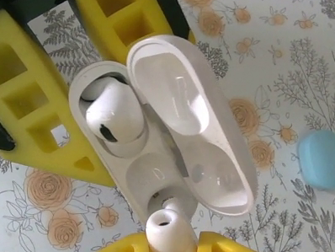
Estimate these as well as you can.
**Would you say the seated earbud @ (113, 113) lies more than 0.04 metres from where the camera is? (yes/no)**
Yes.

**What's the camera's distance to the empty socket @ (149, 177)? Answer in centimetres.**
10.3 centimetres.

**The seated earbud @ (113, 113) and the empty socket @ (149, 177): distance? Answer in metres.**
0.027 metres.

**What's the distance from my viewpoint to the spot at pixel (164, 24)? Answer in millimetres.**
101 millimetres.

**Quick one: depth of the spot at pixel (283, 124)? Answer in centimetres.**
34.6 centimetres.

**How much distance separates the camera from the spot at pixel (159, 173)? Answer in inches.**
4.1 inches.

